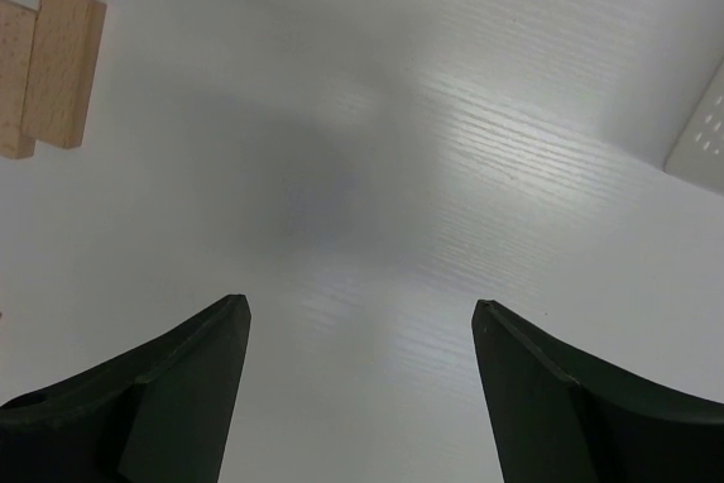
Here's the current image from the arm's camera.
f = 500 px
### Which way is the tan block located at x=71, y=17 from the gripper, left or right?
left

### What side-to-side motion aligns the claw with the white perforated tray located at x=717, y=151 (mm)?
176 mm to the right

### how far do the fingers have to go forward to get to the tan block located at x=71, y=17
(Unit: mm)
155 mm

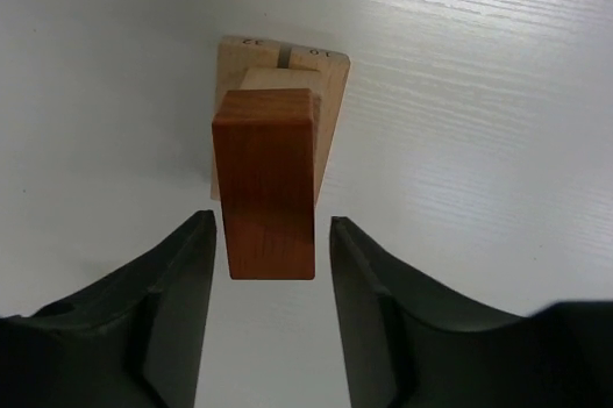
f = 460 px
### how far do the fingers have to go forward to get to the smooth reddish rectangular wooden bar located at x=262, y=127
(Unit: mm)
11 mm

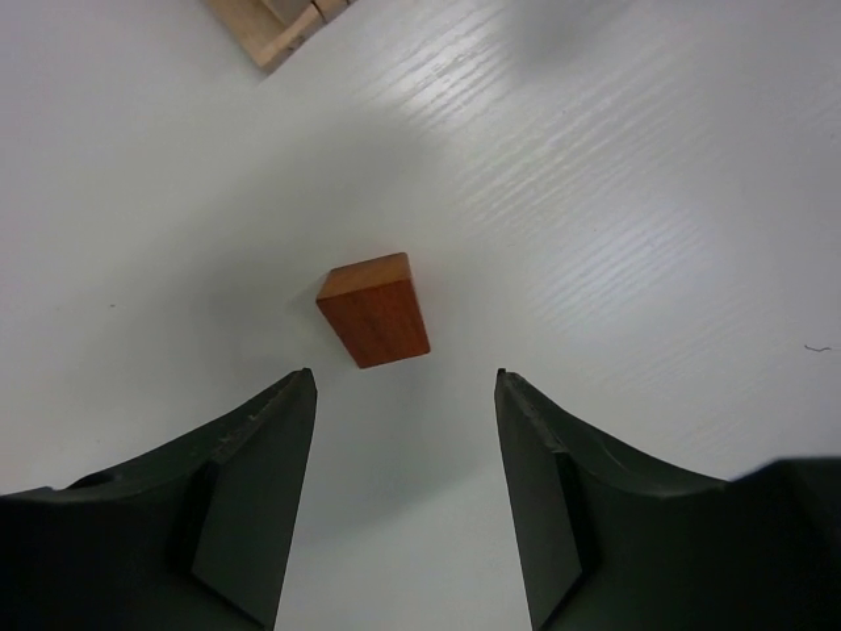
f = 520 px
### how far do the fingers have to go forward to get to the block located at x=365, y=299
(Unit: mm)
27 mm

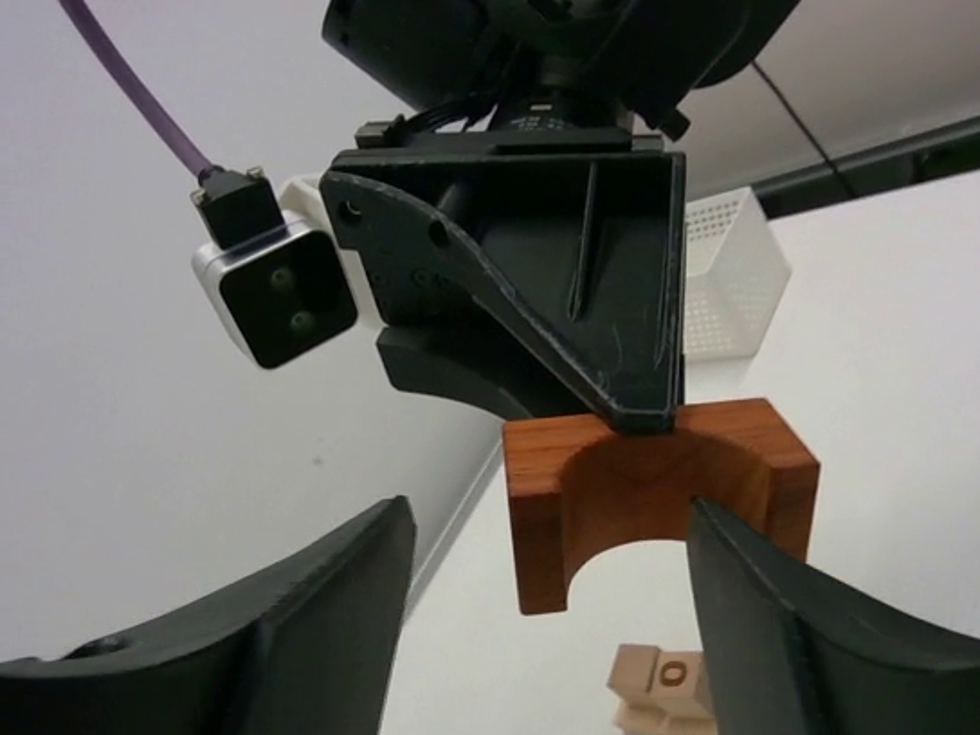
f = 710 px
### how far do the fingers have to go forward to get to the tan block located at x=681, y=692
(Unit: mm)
66 mm

